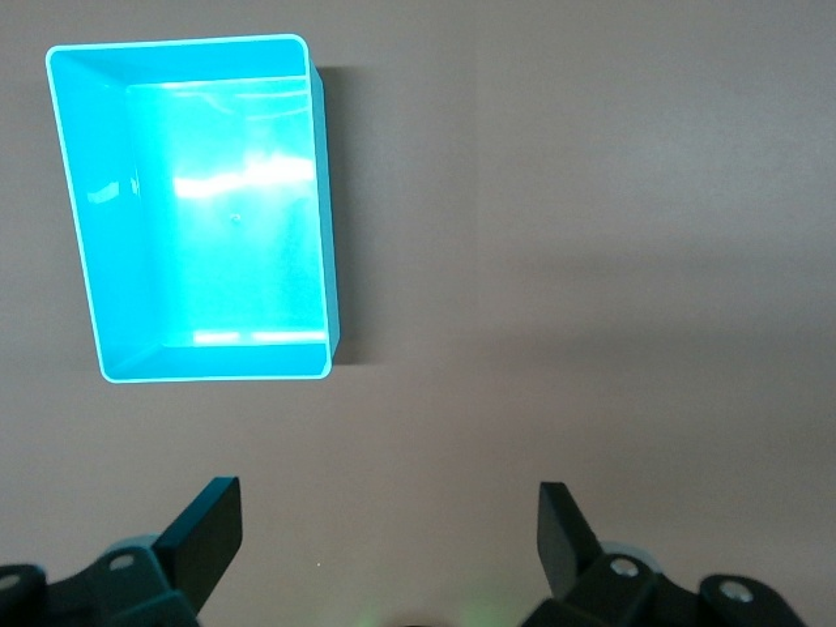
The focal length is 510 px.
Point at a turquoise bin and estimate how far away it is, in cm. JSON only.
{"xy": [196, 150], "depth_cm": 56.4}
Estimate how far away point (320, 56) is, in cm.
54.0
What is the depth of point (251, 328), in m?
0.608
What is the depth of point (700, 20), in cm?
52.3
